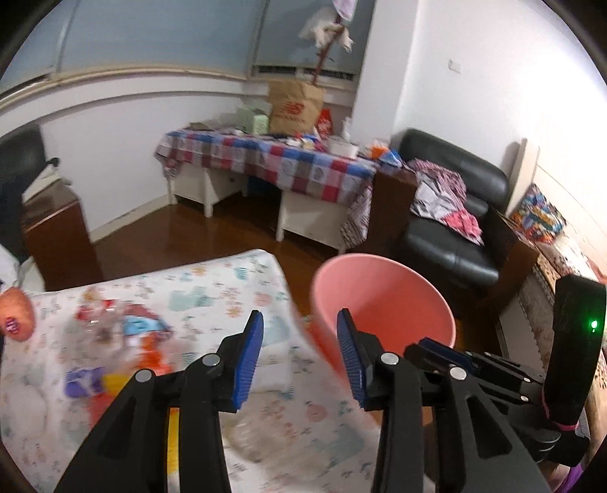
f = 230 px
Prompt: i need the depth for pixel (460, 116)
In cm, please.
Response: The depth is 107.9 centimeters.

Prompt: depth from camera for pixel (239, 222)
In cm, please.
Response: Looks like 143.1 centimeters.

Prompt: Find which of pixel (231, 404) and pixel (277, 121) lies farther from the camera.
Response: Pixel (277, 121) is the farther one.

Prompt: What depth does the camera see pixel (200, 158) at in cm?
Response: Its depth is about 117.3 centimeters.

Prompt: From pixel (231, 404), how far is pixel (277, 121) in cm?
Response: Close to 147.0 centimeters.

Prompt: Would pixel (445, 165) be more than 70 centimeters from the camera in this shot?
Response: Yes.

